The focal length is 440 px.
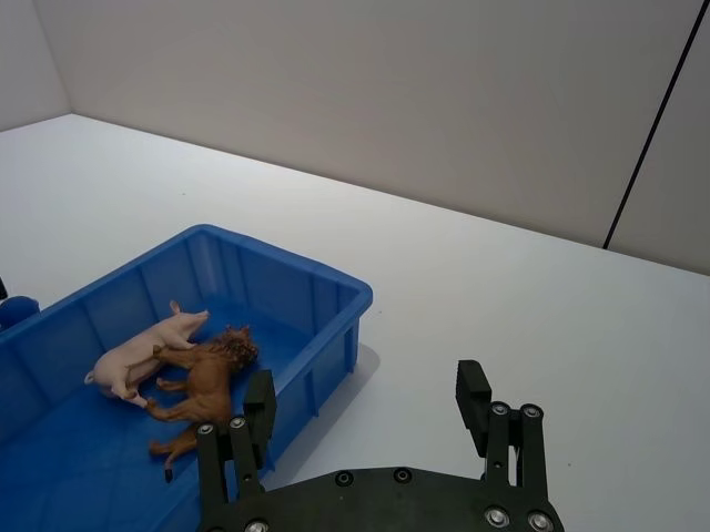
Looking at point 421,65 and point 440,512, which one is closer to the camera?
point 440,512

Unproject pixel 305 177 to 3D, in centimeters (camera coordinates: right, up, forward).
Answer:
(-6.8, 12.6, 62.2)

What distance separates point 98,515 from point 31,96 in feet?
2.726

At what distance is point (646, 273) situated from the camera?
449mm

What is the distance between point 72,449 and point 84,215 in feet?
1.160

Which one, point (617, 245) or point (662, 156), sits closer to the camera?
point (662, 156)

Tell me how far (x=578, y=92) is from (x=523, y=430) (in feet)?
1.327

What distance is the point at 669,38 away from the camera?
37.6cm

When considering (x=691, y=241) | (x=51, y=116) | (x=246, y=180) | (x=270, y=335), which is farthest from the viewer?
(x=51, y=116)

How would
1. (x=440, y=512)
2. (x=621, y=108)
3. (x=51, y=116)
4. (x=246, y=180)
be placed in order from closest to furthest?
(x=440, y=512) → (x=621, y=108) → (x=246, y=180) → (x=51, y=116)

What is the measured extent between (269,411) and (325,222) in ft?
1.263

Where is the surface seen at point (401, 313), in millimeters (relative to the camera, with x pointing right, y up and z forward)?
(43, -43, 400)

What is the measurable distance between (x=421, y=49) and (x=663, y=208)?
0.308 m

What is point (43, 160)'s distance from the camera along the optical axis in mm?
670

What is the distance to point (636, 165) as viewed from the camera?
43.8 cm

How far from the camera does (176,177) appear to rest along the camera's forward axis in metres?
0.624

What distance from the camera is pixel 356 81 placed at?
21.44 inches

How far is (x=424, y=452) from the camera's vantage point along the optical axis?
28.9 cm

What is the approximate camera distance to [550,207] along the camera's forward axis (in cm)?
50.5

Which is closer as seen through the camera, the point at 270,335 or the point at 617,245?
the point at 270,335

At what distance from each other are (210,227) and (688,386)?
404 millimetres

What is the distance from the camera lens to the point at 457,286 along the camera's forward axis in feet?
1.418

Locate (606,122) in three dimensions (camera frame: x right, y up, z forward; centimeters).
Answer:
(25.2, 14.4, 43.2)
